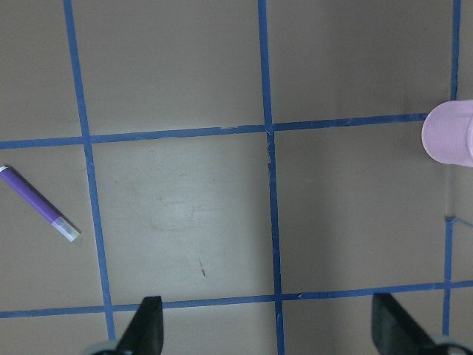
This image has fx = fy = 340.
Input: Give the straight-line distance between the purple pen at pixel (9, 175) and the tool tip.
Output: 0.429 meters
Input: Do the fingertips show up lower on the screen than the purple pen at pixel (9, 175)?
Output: yes
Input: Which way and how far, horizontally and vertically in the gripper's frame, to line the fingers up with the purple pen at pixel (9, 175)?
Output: left by 0.315 meters, then up by 0.029 meters
